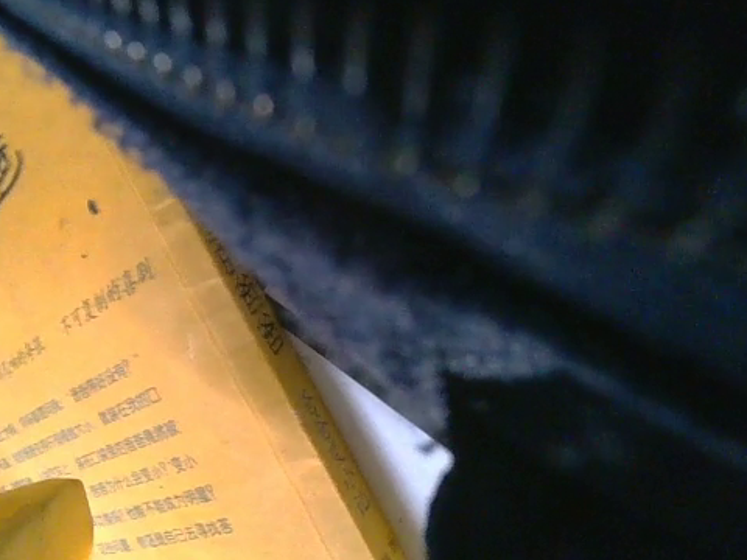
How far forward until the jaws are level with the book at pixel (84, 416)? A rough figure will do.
4 cm.
